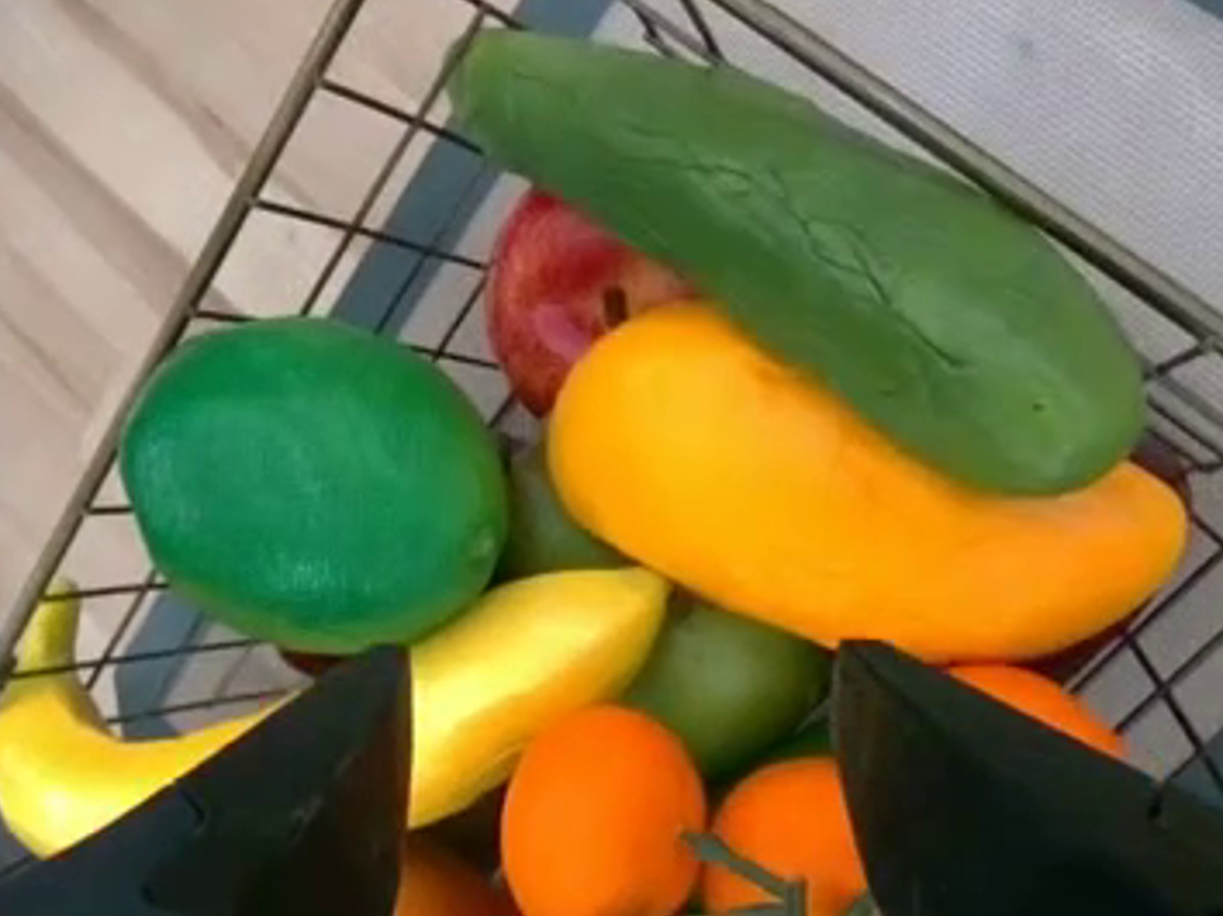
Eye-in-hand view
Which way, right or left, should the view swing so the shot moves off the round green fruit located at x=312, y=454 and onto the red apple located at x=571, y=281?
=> Right
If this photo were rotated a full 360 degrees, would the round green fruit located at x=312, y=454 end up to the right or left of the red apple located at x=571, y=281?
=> Left
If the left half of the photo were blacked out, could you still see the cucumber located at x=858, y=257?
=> Yes
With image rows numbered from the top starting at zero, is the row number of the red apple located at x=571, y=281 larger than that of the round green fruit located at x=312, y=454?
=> No
